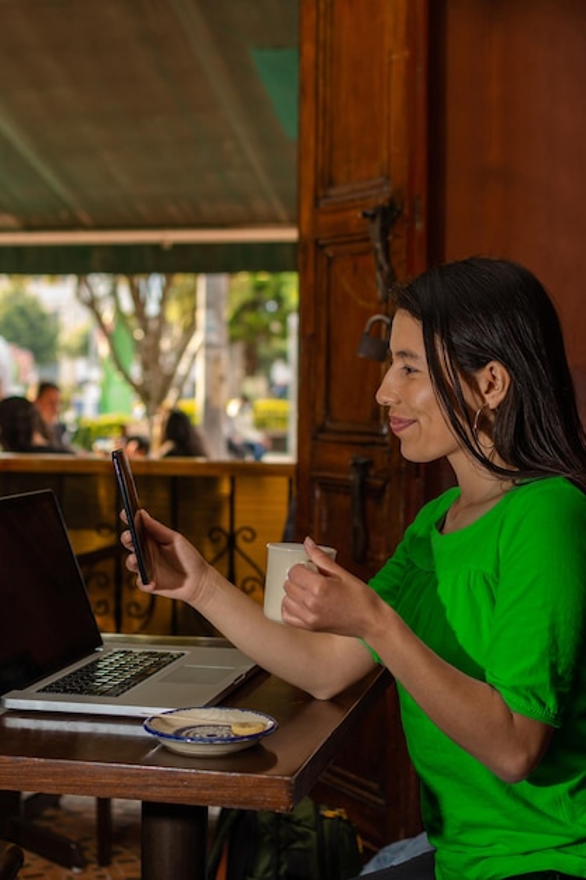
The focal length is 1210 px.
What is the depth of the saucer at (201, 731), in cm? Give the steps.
Edge pixels: (144, 728), (275, 728)
Real span ≈ 17.1 cm
Span in the image = 275 − 144 = 131 px
Depth = focal length × real span / span in the image = 1210 × 17.1 / 131 = 157.9 cm
